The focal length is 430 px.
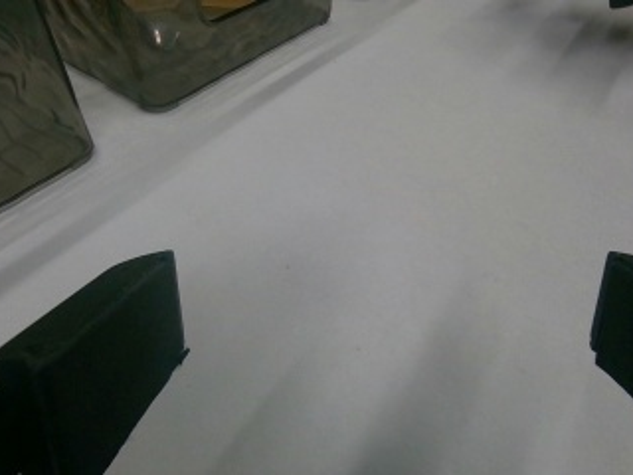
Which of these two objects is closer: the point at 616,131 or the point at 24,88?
the point at 24,88

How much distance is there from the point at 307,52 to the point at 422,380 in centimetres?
20.2

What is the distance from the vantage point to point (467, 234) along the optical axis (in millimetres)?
178

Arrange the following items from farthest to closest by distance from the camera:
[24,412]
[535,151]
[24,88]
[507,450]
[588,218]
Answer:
[535,151], [588,218], [24,88], [507,450], [24,412]

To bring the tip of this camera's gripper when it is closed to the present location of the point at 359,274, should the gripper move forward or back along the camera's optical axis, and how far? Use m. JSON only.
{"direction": "forward", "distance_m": 0.048}

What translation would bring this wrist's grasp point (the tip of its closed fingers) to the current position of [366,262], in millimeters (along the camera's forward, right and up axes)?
(52, 2, -2)

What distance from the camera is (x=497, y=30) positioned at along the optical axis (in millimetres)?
307

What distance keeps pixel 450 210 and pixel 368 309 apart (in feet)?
0.21

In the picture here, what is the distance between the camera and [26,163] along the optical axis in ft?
0.53

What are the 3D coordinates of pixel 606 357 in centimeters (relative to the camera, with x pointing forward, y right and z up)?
(7.8, 5.5, -2.3)

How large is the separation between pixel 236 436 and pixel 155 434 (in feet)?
0.07

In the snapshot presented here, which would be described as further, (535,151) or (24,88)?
(535,151)

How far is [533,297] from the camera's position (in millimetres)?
161

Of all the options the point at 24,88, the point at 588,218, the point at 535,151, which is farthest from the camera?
the point at 535,151

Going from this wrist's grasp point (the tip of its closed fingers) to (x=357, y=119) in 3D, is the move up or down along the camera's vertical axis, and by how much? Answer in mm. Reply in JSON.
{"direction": "up", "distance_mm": 68}

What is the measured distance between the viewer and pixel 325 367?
13.7 cm

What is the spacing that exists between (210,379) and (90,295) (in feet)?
0.24

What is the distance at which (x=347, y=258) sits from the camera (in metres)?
0.17

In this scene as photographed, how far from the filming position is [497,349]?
0.15 m

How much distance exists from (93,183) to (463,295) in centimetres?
15.2

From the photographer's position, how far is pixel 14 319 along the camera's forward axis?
0.14 m

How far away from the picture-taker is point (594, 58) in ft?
0.96

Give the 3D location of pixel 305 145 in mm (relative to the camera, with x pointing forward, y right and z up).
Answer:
(204, -5, 43)

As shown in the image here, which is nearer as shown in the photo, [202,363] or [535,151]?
[202,363]

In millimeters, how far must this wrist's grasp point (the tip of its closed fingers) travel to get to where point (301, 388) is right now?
49

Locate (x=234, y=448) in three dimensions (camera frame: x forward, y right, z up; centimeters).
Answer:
(12.1, -2.3, -5.9)
